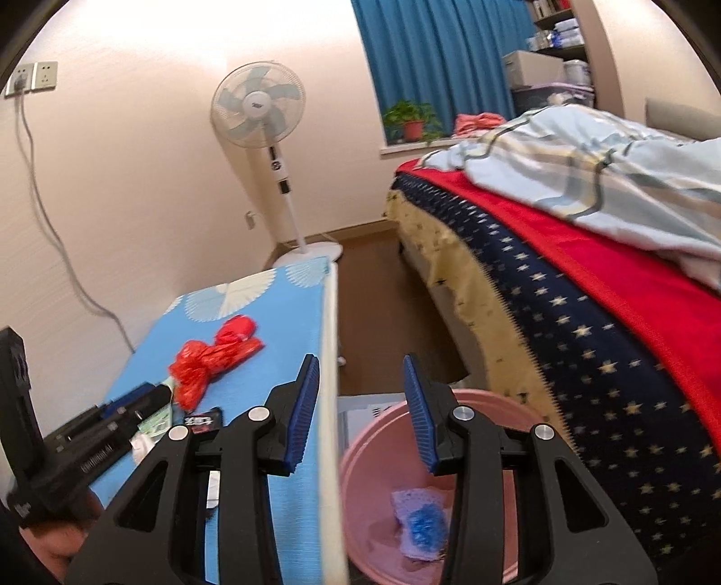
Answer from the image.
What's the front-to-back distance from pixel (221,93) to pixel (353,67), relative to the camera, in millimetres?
267
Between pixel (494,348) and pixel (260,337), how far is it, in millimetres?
367
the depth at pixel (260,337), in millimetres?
439
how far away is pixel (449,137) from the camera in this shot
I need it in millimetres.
1571
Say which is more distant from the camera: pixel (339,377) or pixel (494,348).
pixel (339,377)
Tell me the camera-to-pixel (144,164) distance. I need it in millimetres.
542
